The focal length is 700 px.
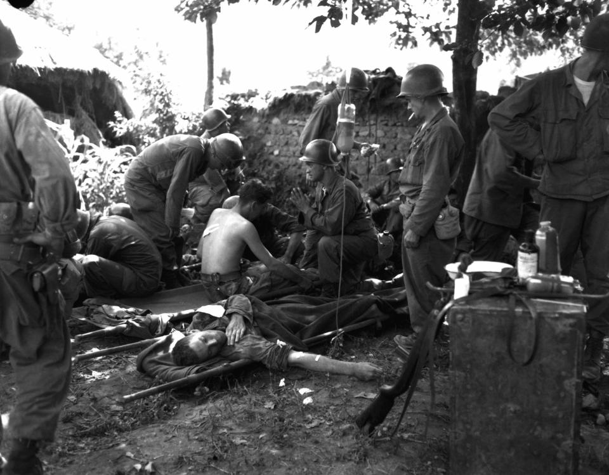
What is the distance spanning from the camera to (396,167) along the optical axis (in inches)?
353

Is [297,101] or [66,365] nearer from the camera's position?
[66,365]

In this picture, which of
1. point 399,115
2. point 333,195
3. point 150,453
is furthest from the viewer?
point 399,115

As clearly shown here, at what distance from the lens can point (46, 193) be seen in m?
3.26

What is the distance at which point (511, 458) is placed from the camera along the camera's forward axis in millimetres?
3283

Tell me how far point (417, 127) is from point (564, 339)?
726 centimetres

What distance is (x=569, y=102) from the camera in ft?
15.3

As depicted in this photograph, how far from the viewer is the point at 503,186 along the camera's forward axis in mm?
6078

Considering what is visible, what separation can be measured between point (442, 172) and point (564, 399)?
7.26 ft

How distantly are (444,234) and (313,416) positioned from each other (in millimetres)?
1695

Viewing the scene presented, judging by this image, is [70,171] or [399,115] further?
[399,115]

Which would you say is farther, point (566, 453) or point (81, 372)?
point (81, 372)

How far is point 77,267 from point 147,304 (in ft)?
3.24

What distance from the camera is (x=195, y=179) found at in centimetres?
802

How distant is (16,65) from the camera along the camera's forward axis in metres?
10.9

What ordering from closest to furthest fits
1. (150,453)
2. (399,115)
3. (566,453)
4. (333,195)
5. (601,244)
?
(566,453) < (150,453) < (601,244) < (333,195) < (399,115)

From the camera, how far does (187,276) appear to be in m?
7.75

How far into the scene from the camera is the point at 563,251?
4742 millimetres

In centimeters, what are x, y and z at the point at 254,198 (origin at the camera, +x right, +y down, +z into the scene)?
(-45, -35, 636)

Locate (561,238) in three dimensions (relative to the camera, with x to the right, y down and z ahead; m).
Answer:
(1.74, 0.01, 4.72)

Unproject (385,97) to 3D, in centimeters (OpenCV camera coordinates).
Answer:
(119, -206, 1025)

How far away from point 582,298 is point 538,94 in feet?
6.26

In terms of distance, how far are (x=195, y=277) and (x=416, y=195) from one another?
345 centimetres
